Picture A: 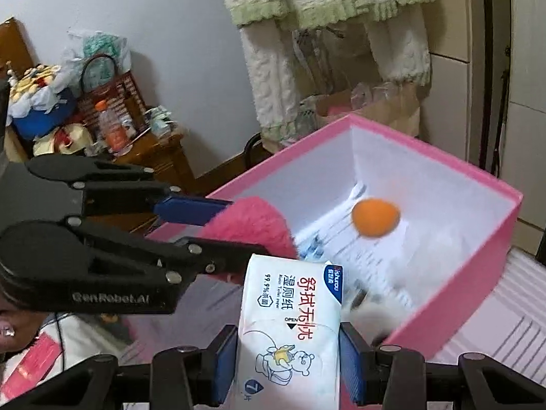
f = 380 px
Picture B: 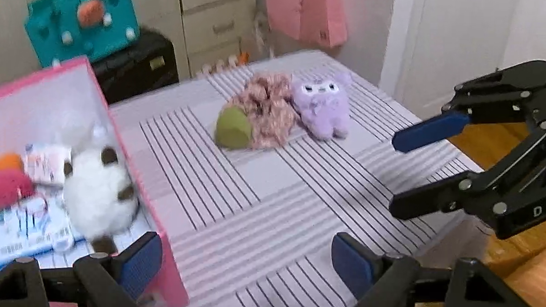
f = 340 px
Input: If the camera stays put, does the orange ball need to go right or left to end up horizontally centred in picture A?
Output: left
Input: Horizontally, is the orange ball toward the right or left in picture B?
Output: left
